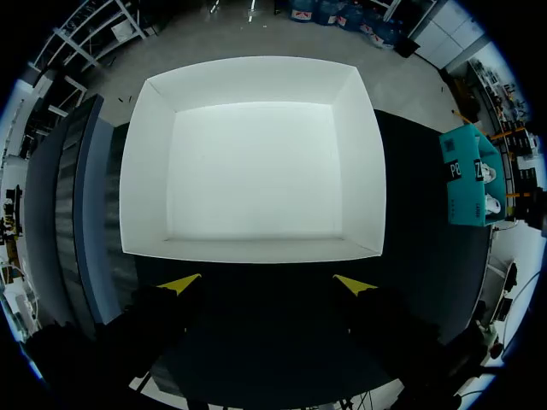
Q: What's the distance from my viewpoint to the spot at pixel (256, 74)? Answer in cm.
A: 25.9
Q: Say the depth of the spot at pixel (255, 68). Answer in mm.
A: 243
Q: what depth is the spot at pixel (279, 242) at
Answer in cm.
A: 33.1
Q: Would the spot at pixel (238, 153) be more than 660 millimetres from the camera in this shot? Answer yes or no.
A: No.
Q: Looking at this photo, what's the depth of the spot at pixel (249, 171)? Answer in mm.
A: 346
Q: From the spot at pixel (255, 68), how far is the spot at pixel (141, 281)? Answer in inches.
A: 20.6
